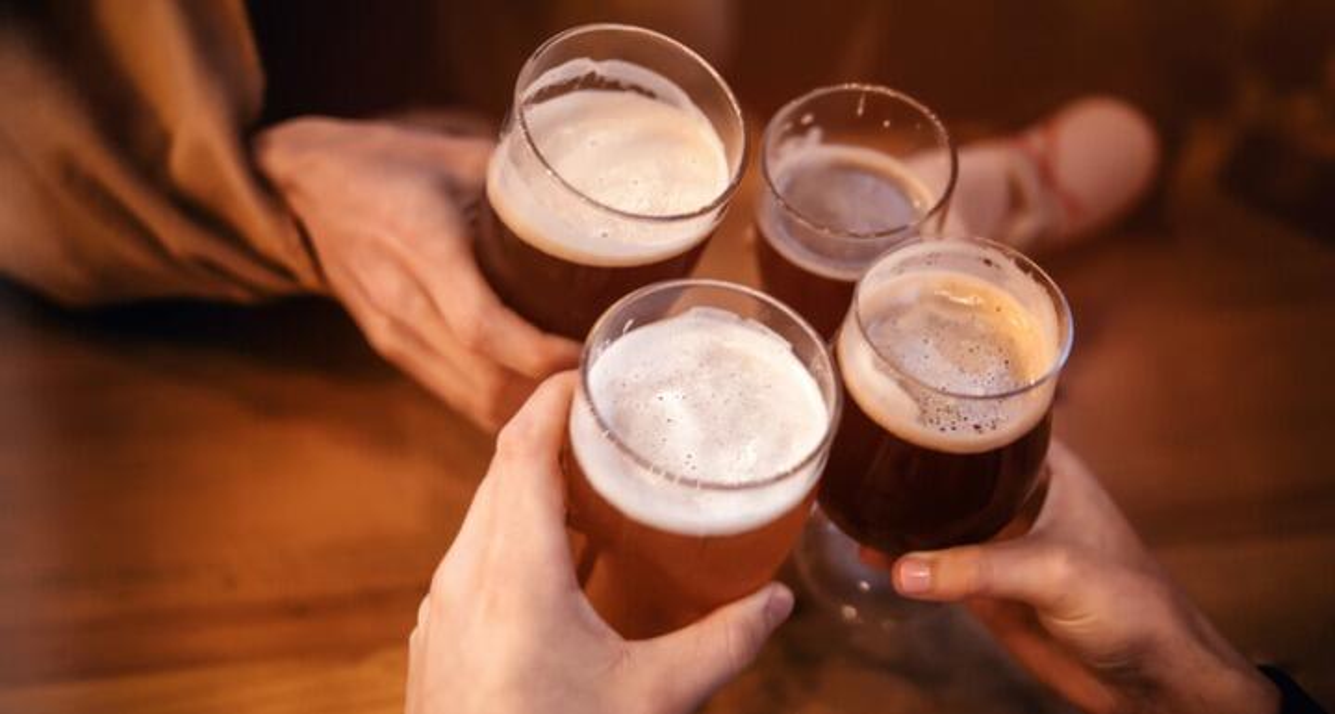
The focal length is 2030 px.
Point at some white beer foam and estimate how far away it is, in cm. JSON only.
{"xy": [701, 423], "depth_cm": 54.6}
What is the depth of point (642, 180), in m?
0.60
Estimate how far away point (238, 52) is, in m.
0.68
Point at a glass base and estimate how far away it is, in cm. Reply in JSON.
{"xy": [890, 614], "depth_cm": 64.4}
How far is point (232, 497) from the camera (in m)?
0.66
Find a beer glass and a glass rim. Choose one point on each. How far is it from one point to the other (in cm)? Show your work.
Beer glass: pixel (935, 412), depth ≈ 54.6 cm
Glass rim: pixel (748, 293), depth ≈ 55.8 cm
Gap across the image ≈ 5.9 cm
Depth gap = 55.8 - 54.6 = 1.2 cm
Total distance = √(gap across the image² + depth gap²) = √(5.9² + 1.2²) = 6.0 cm
